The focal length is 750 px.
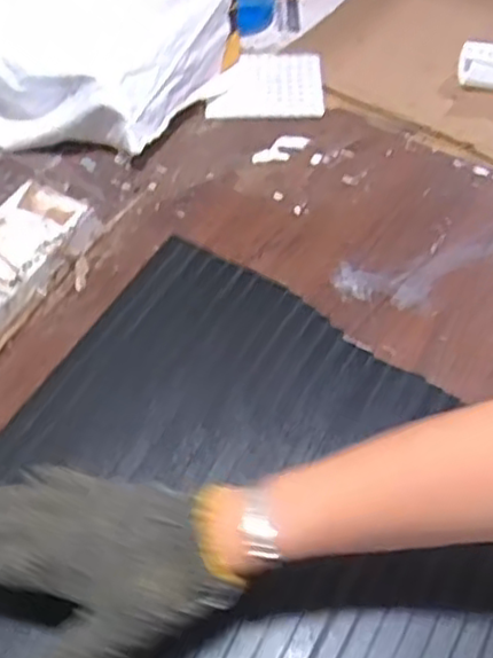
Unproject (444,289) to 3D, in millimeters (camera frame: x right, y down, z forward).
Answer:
(182, -36, 684)

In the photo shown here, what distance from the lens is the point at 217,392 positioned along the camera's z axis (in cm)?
58.3

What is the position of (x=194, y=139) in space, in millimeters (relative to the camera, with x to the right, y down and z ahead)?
(-56, -209, 849)

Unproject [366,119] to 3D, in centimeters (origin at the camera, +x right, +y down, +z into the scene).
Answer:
(13.6, -23.4, 85.5)

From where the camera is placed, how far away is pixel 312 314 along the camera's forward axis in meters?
0.623

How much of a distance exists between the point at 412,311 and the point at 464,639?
0.303 meters

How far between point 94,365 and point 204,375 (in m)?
0.084

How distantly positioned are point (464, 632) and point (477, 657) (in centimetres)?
1.6

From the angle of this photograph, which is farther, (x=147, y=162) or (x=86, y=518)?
(x=147, y=162)

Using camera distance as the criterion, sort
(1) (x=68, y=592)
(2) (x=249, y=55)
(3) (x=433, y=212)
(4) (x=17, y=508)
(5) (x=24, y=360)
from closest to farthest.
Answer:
(1) (x=68, y=592), (4) (x=17, y=508), (5) (x=24, y=360), (3) (x=433, y=212), (2) (x=249, y=55)

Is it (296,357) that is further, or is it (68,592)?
(296,357)

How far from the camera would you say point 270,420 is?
568 mm

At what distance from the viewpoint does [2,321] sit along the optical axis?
0.662 meters

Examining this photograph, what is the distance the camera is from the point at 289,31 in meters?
1.016

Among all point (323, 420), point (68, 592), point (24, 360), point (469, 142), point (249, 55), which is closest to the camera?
point (68, 592)

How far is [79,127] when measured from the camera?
31.50 inches

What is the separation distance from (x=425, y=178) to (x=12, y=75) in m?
0.433

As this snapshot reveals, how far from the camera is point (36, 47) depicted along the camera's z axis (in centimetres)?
78.0

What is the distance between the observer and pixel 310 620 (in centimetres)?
46.9

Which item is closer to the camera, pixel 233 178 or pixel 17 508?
pixel 17 508

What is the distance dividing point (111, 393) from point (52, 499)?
114 millimetres

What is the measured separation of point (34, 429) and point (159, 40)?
0.442 meters

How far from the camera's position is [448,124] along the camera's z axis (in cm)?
84.6
